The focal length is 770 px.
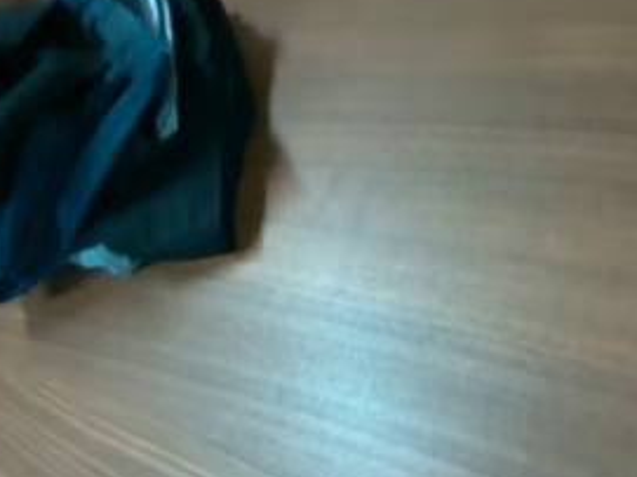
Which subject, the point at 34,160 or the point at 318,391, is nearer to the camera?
the point at 318,391

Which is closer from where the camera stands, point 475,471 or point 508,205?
point 475,471

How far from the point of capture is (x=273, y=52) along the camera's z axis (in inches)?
27.27

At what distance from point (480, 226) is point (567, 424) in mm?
144

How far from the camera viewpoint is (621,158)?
1.539ft

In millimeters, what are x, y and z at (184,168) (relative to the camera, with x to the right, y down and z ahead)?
(-102, -55, 599)

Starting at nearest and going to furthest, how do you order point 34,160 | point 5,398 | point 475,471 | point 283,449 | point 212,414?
point 475,471 < point 283,449 < point 212,414 < point 34,160 < point 5,398

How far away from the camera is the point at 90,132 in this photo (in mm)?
590

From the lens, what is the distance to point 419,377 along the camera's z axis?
466 mm

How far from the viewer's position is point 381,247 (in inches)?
20.79

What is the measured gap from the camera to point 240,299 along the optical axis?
1.863 ft

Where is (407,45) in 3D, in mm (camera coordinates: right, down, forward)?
(73, -156, 613)

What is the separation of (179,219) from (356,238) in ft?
0.452

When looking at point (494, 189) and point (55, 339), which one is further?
point (55, 339)

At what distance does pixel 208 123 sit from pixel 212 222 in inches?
3.48

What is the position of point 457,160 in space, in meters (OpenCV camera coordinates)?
(0.098, -0.055, 0.532)

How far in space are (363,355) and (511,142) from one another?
177 millimetres

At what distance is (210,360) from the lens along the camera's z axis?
55.4cm

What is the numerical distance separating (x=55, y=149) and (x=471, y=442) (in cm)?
37.2

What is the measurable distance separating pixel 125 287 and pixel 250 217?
12.3cm

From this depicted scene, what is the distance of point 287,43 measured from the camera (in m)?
0.691

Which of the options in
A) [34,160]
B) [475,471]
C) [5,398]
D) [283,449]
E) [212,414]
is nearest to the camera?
[475,471]

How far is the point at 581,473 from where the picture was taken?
0.391 metres
